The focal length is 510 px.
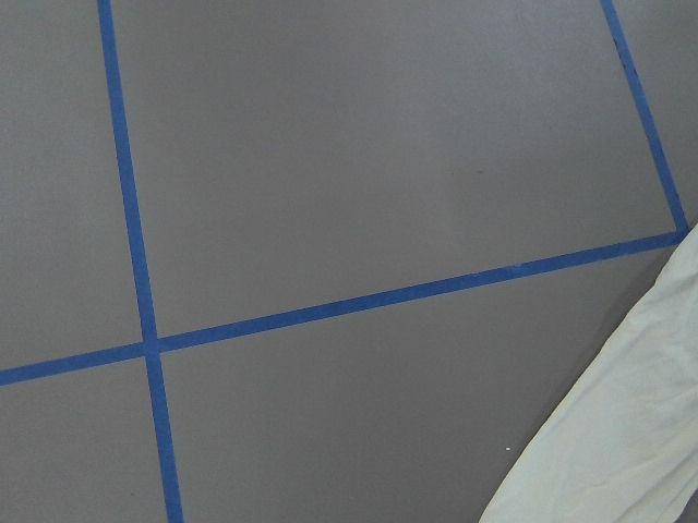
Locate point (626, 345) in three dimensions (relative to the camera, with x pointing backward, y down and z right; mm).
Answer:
(-359, 58, 196)

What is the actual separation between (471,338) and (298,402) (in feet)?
0.425

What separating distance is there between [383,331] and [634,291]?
0.188 metres

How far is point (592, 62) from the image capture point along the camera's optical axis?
40.6 centimetres

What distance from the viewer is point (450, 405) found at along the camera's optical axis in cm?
35.1

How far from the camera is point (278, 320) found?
35.5 cm

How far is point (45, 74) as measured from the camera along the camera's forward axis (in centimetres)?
38.2

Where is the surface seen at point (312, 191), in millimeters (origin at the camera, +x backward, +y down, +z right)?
(-375, -54, -27)

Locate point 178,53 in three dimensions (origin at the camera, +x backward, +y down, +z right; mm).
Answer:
(-390, -162, -132)

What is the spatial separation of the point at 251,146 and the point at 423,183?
0.132 metres

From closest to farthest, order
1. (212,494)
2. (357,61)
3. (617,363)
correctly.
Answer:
(212,494) → (617,363) → (357,61)

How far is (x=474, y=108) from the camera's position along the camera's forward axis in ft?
1.291

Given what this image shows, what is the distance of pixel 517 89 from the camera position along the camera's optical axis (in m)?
0.398

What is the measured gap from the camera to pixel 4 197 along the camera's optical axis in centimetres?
36.3

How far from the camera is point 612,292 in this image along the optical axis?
0.372 m

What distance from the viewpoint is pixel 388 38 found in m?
0.401

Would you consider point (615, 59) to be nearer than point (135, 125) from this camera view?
No

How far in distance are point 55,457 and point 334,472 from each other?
0.184m

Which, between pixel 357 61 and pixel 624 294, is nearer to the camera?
pixel 624 294

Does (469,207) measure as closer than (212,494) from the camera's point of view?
No

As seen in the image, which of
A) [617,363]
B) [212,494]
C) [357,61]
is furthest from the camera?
[357,61]

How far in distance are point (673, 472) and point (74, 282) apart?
0.432 metres

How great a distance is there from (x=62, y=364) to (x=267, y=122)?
0.732ft
